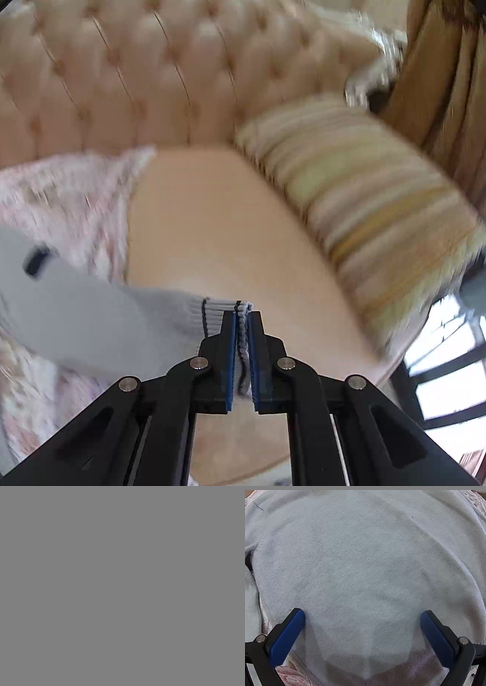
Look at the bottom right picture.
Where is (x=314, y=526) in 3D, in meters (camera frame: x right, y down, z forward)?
(-0.058, -0.069, 0.138)

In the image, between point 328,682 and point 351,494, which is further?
point 351,494

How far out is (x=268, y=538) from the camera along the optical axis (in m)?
0.140

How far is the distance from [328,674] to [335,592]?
78 millimetres

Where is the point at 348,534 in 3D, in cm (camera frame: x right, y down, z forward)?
(-1.7, -5.5, 13.3)

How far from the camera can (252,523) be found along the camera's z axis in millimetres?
151

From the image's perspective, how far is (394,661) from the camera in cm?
10.6

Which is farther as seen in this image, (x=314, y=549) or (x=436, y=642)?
(x=314, y=549)

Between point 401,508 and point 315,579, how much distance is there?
0.403ft

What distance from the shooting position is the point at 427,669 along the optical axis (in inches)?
3.98

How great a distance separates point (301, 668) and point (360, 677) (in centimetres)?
5.6

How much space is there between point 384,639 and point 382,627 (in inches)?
0.45

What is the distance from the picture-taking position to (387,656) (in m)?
0.108

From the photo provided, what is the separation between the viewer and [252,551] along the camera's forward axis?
0.139 m

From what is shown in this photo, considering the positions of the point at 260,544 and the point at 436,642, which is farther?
the point at 260,544

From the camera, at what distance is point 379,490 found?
5.84 inches

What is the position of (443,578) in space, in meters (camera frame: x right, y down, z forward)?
(0.075, -0.008, 0.118)

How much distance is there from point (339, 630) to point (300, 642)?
0.138 feet

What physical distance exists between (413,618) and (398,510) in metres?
0.115

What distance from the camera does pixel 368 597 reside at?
119 mm

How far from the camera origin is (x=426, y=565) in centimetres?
12.1
